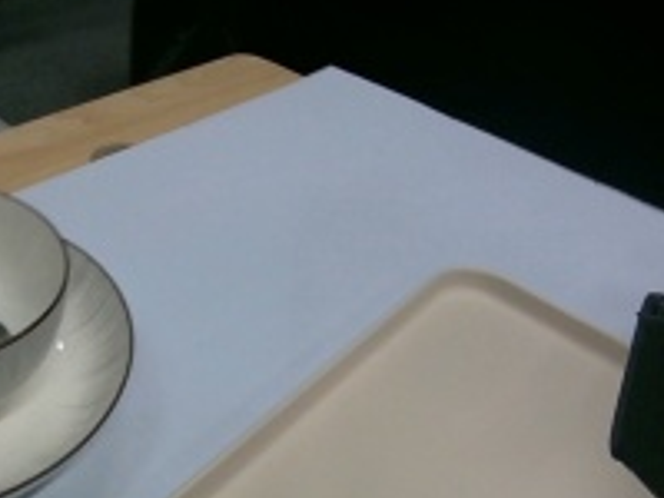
Query: what's the real distance the point at <449, 227> to the point at <366, 214>
Result: 5.7 centimetres.
Query: What distance separates the point at <300, 280> from the point at <184, 336>?
Result: 8.6 centimetres.
Query: does the point at <449, 227> sit further than 80 centimetres away from the lens
(yes/no)
Result: No.
Query: How do the point at <127, 410> and the point at <366, 214> compare, which is closer to the camera?
Result: The point at <127, 410>.
Query: How much distance separates the camera from the point at <277, 147>?
Result: 54.1 centimetres.
Query: Find the real distance, not the image one, between the point at <127, 410> and the point at <287, 170>.
Result: 25.0 centimetres.
Query: Depth reading at the point at <300, 280>?
Result: 41.7 centimetres.
Query: distance from camera to the point at <184, 336>?
Result: 35.7 centimetres.
